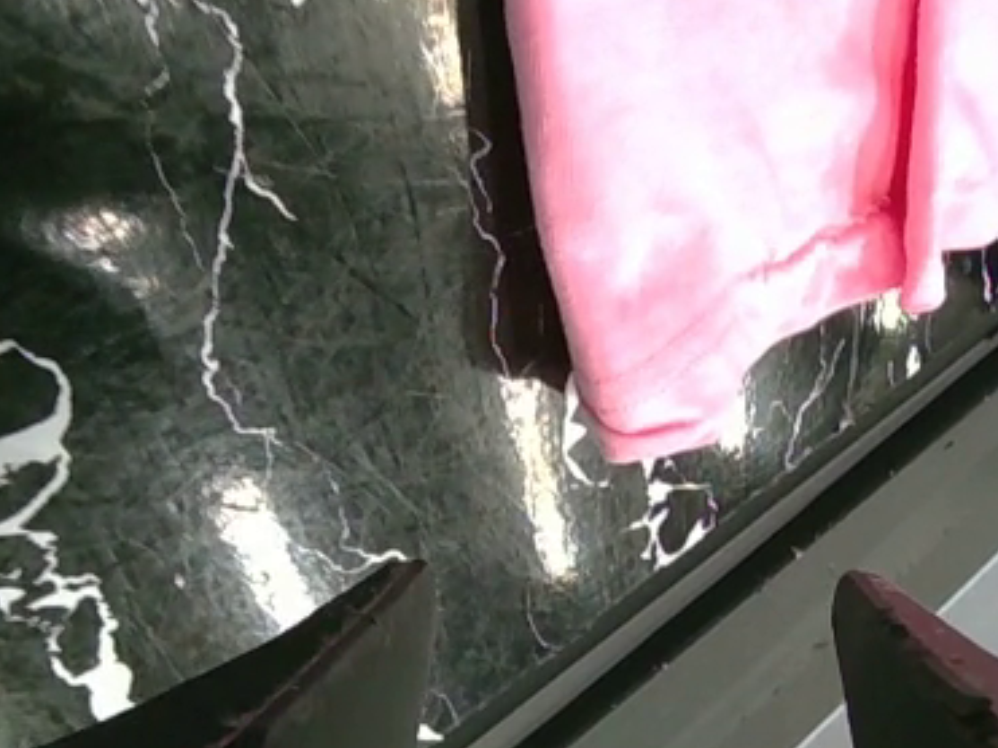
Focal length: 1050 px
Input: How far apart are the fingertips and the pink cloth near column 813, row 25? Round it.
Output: approx 5 in
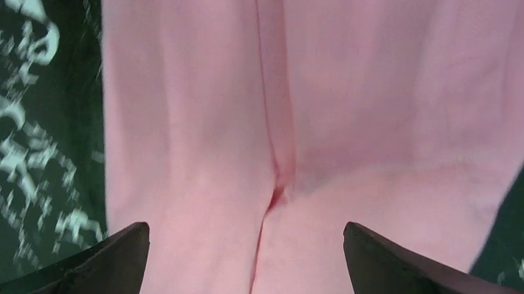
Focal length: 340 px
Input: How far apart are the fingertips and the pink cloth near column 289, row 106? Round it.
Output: approx 3 in
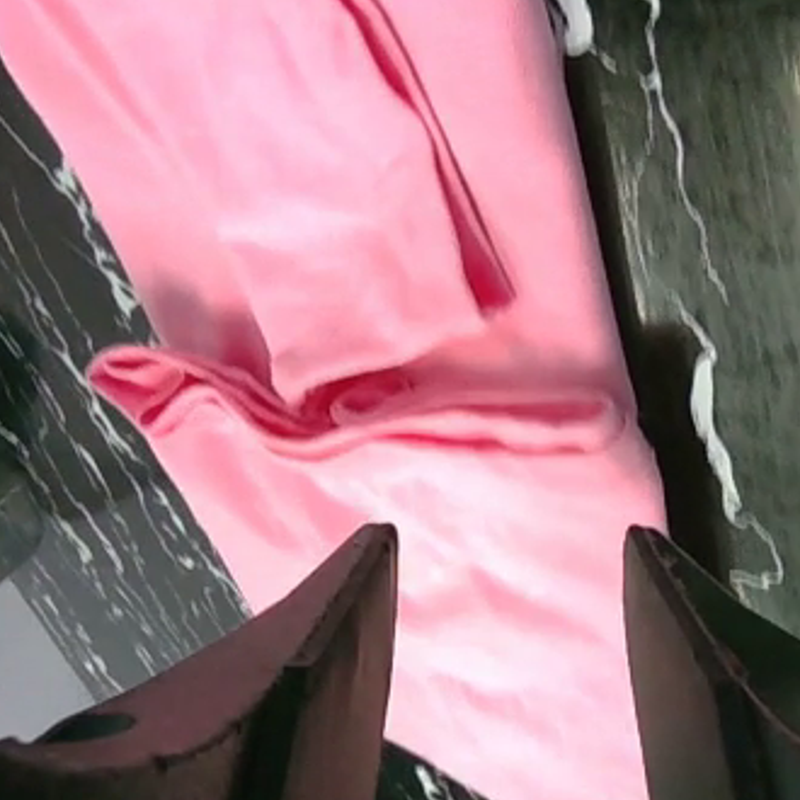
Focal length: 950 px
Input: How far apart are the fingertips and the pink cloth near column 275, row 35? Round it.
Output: approx 6 in
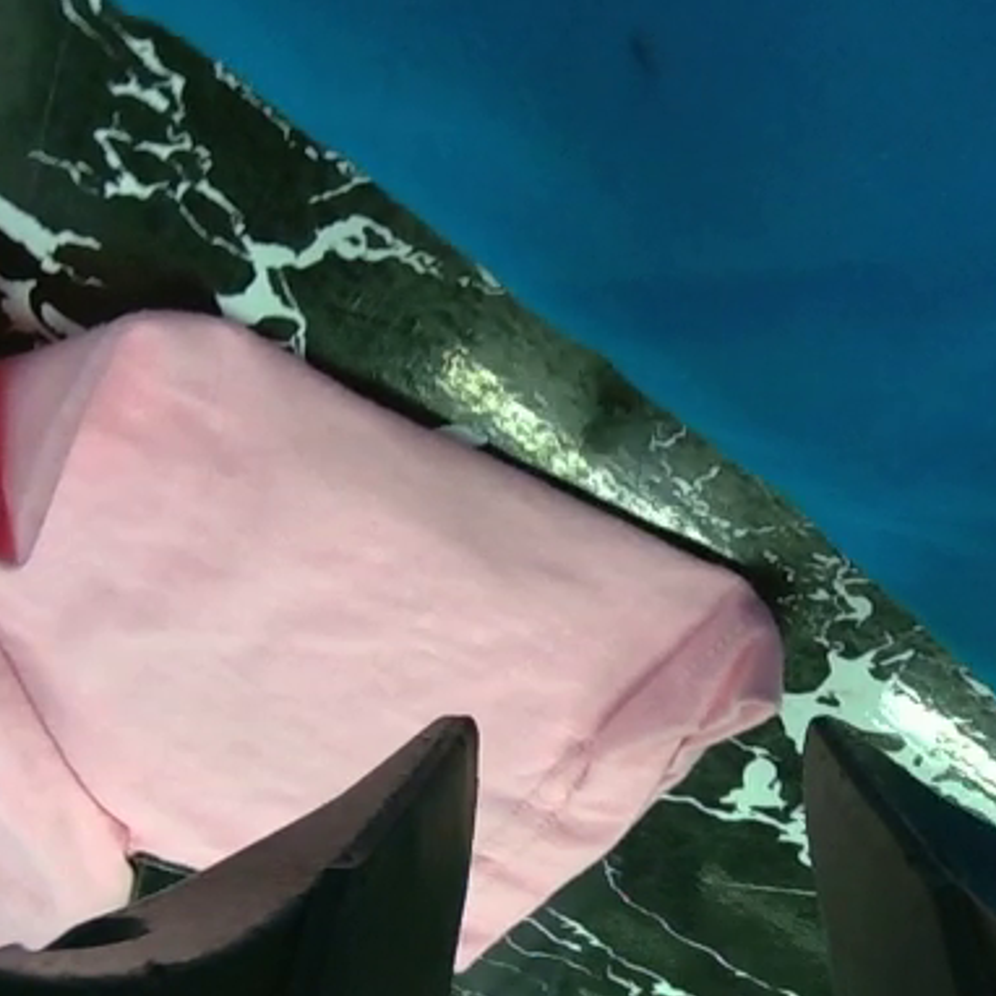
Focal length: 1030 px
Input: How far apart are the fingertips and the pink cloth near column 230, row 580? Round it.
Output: approx 4 in
